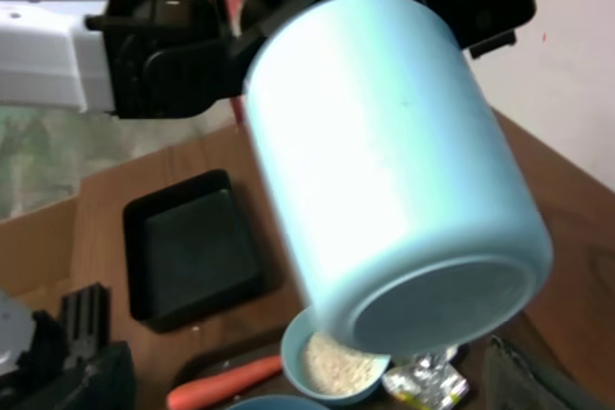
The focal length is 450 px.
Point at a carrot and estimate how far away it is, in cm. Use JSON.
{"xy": [202, 392], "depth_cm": 49.5}
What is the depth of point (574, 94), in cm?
63.7
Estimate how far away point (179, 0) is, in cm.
24.3
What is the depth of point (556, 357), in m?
0.474
